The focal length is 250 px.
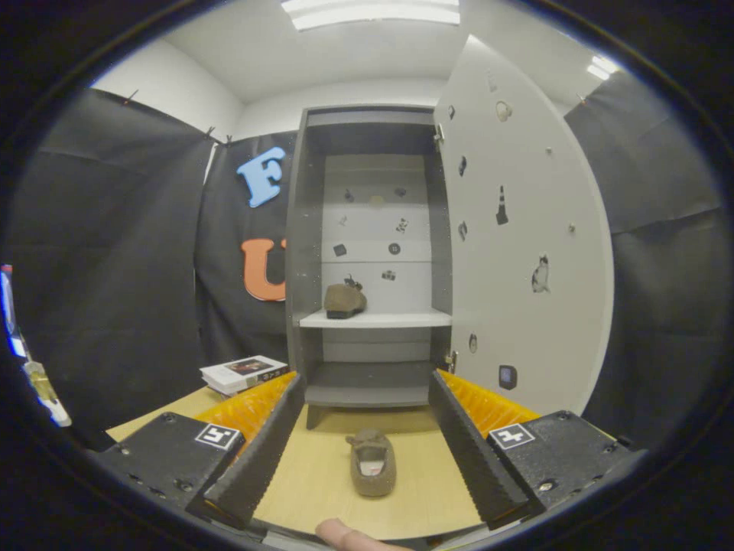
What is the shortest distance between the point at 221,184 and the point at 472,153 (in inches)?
46.88

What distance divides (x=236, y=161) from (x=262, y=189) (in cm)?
31.3

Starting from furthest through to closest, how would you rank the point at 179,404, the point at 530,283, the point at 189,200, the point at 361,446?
1. the point at 189,200
2. the point at 179,404
3. the point at 361,446
4. the point at 530,283

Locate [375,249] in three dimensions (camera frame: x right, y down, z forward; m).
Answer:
(0.028, -0.097, 0.785)

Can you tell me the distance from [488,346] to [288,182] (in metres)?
1.074

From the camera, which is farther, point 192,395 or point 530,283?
point 192,395

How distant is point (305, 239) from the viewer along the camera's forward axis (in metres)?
0.601

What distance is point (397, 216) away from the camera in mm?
790

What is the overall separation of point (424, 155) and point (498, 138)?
57.2 cm

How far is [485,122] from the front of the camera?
0.922 ft

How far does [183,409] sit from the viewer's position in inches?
18.79

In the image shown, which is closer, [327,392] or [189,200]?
[327,392]

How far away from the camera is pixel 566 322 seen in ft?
0.585

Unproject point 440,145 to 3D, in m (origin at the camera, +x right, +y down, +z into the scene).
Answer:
(0.184, -0.370, 0.507)

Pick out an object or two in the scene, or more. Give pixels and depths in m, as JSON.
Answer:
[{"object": "grey shoe cabinet", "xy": [302, 252], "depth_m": 0.583}]

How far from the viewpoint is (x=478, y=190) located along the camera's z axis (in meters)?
0.366

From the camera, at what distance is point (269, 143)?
1.043 metres

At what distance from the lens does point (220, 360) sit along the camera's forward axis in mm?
954
